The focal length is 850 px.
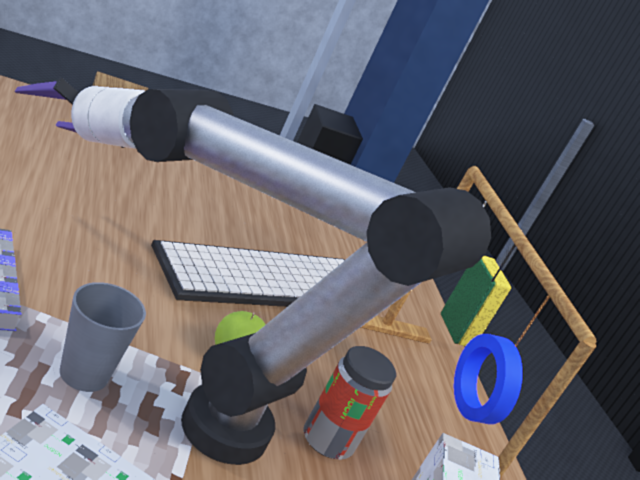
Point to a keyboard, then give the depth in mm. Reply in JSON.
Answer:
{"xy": [239, 273], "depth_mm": 1301}

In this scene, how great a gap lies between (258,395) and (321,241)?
24.97 inches

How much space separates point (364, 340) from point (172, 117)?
1.731 feet

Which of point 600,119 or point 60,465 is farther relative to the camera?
point 600,119

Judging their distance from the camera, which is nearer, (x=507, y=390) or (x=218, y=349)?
(x=218, y=349)

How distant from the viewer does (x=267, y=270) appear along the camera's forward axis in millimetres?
1342

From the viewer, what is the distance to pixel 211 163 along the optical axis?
0.95 metres

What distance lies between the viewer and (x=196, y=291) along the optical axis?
47.99 inches

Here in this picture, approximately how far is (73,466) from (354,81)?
155.80 inches

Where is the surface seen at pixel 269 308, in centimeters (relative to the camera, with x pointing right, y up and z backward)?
(-7.6, -10.3, -128.6)

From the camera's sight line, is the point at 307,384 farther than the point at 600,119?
No

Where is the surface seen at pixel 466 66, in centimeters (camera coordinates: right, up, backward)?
(80.5, 95.3, -469.3)

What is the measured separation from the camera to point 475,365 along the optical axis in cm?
109.5

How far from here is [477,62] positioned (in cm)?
460.5

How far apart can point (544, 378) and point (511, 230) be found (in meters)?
2.42

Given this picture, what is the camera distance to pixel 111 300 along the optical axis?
99.9 cm

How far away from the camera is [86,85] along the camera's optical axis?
3869 mm

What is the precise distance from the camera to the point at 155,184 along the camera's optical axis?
4.789ft
